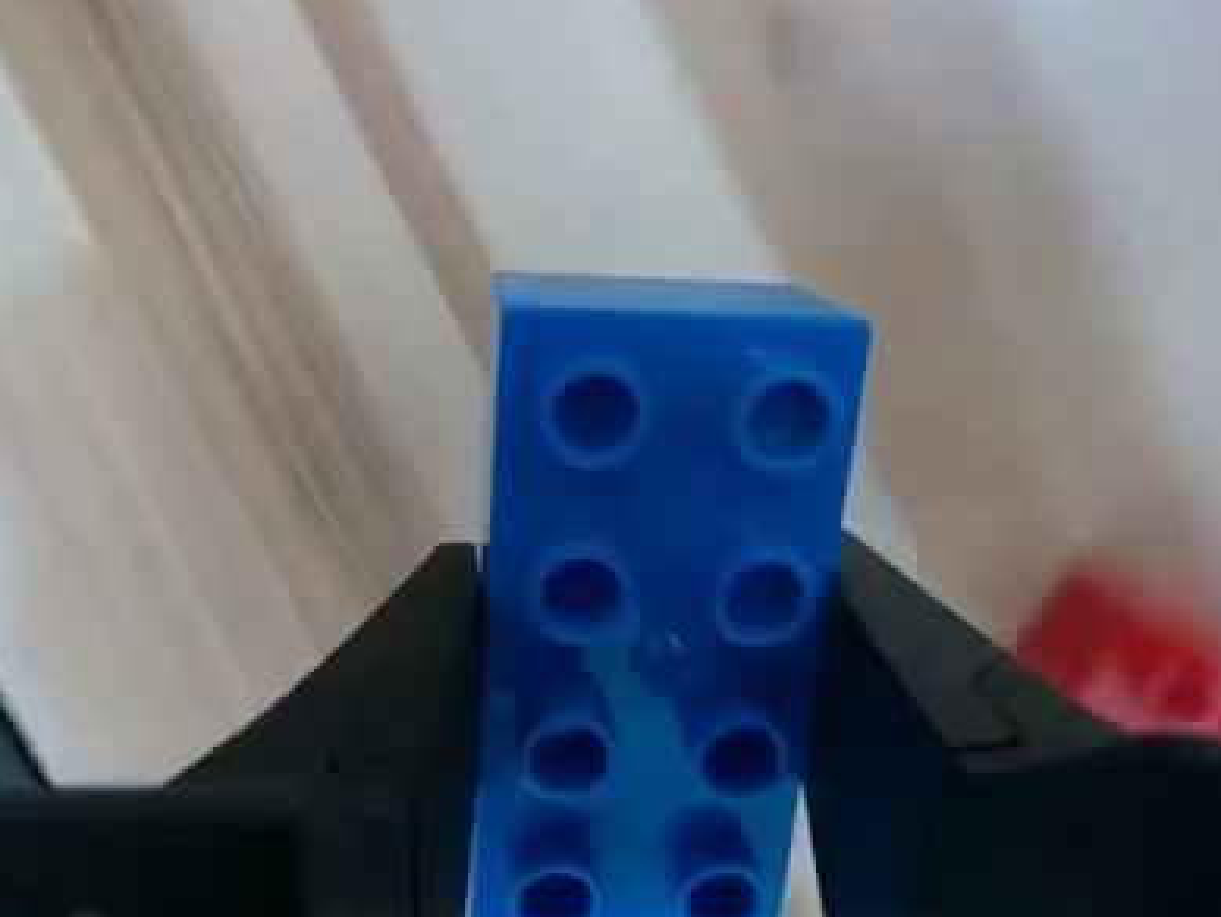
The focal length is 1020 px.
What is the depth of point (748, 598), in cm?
8.8
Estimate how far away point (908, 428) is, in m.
0.142
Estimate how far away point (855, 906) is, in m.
0.072
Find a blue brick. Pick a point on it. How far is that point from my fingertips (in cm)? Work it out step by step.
Where the fingertips would meet: pixel (599, 582), depth ≈ 10.9 cm
Blue brick: pixel (682, 387), depth ≈ 8.2 cm
Forward = object depth - fingertip depth = 8.2 - 10.9 = -2.7 cm
Right of the fingertips ≈ 0.4 cm
Down from the fingertips ≈ -2.0 cm
Total distance = √(forward² + right² + down²) = √((-2.7)² + 0.4² + (-2.0)²) = 3.4 cm
